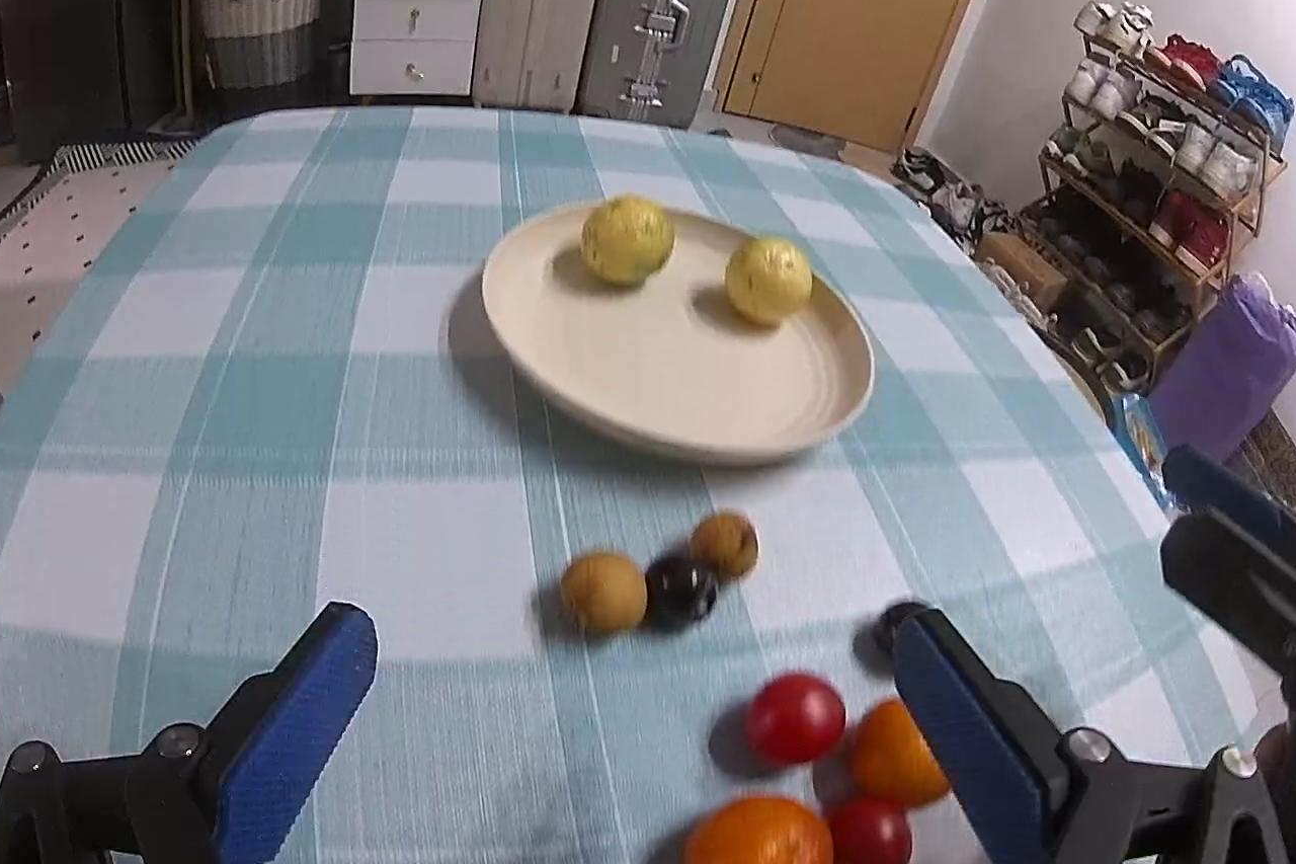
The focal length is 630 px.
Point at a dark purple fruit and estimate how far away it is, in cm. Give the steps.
Pixel: (680, 591)
Edge pixels: (647, 591), (718, 593)
Size in pixels = √((718 - 647)² + (593 - 591)²) = 71 px
Actual size ≈ 2.5 cm
Depth = focal length × actual size / size in pixels = 630 × 2.5 / 71 = 22.2 cm
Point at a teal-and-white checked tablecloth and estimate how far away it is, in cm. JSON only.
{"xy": [266, 361], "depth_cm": 25.8}
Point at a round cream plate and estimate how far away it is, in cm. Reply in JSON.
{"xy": [651, 393], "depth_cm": 29.3}
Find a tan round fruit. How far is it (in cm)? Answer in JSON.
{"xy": [603, 594], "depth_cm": 19.2}
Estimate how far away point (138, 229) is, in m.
0.307
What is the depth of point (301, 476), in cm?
22.1
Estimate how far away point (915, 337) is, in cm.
39.7
